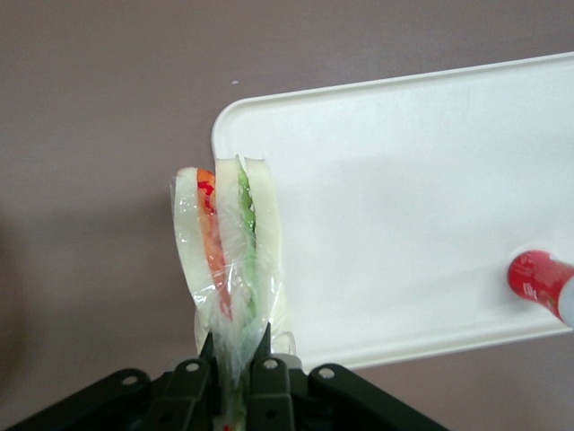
Input: is the camera less than 180 mm away from the tray seen at (413,207)
Answer yes or no. It may not be in the frame, in which case answer NOT_FOUND.
Output: No
Input: Pixel (387,176) is how far from the camera (mm)? No need to be exact. Tell me briefly.
Output: It's 324 mm away.
Input: Guess how far pixel (363,230) is from the lens. (Unit: mm) No need to be exact. Tell me briefly.
Output: Maybe 332 mm.
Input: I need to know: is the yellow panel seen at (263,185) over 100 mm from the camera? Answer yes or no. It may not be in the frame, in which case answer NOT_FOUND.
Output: NOT_FOUND
Input: Please compare the sandwich and pixel (342,244) and say which is nearer to the camera. Tell me briefly. It may not be in the frame, in which case answer NOT_FOUND.
Output: I'd say the sandwich.
